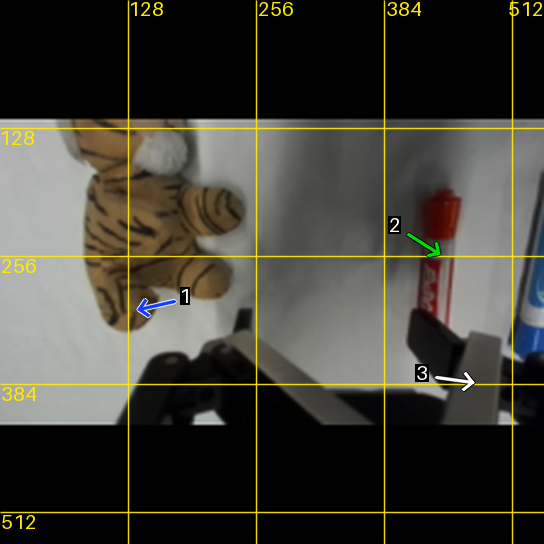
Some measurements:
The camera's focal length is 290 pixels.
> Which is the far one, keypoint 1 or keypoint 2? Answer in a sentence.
I think keypoint 2.
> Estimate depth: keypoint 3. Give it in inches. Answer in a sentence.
The depth is 3.3 inches.
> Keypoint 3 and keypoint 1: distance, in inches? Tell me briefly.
Estimated: 5.8 inches.
